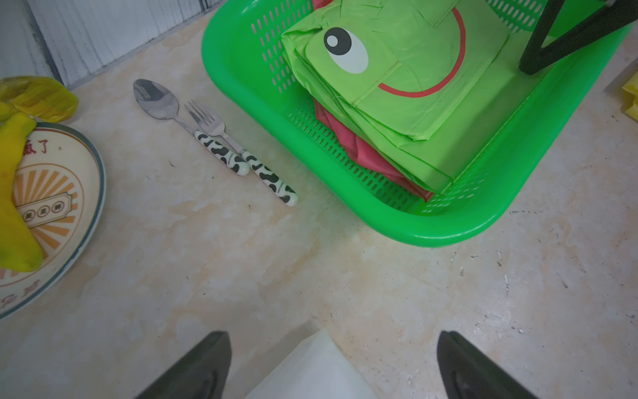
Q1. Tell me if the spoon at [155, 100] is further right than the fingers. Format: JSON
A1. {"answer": false}

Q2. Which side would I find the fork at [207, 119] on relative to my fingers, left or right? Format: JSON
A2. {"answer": "left"}

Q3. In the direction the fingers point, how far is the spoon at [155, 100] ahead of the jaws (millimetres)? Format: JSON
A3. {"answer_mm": 227}

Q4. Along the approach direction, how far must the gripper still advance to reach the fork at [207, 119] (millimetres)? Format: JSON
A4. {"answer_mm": 220}

